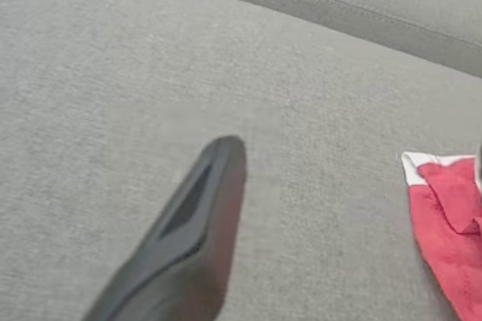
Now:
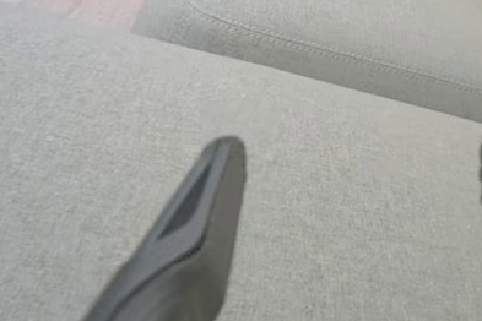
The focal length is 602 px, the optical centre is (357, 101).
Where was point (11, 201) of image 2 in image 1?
[17, 129]
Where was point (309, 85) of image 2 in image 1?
[327, 34]
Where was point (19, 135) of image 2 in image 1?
[27, 63]
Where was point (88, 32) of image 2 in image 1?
out of view
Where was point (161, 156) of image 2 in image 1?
[174, 93]
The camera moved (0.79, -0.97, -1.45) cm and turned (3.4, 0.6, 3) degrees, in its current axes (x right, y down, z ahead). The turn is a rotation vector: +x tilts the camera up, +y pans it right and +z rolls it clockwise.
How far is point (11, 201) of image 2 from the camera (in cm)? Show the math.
Same point in image 1: (17, 129)
Lens distortion: small
Without the rotation = (17, 129) rotated by (-3.4, -0.6, -3) degrees = (10, 183)
Parallax in y = 183 - 201 = -18 px
Pixels from centre = 183 - 101 = 82 px
Depth = (focal length × move down - pixels from centre × move ahead) / parallax = (602 × (-0.97) - 82 × (-1.45)) / (-18) = (-583.94 - (-118.9)) / (-18) = -465.04 / (-18) = 25.8 cm
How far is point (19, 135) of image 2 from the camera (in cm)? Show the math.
Same point in image 1: (27, 63)
Lens distortion: small
Without the rotation = (27, 63) rotated by (-3.4, -0.6, -3) degrees = (19, 116)
Parallax in y = 116 - 135 = -19 px
Pixels from centre = 116 - 101 = 15 px
Depth = (focal length × move down - pixels from centre × move ahead) / parallax = (602 × (-0.97) - 15 × (-1.45)) / (-19) = (-583.94 - (-21.75)) / (-19) = -562.19 / (-19) = 29.6 cm
